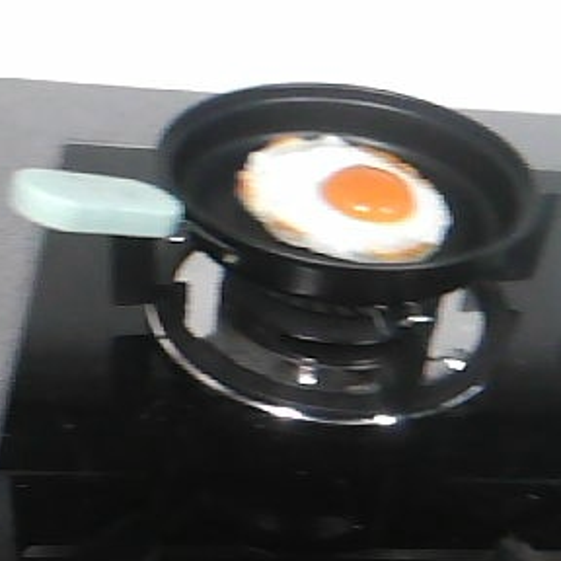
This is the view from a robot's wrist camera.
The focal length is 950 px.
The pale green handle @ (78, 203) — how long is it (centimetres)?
Maybe 6.2 centimetres.
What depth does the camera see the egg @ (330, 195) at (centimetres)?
Depth: 41.6 centimetres.
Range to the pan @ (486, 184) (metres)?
It's roughly 0.434 metres from the lens.
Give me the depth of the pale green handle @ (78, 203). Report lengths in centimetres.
It's 31.9 centimetres away.
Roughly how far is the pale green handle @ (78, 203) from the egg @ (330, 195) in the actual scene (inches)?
I'd say 5.3 inches.
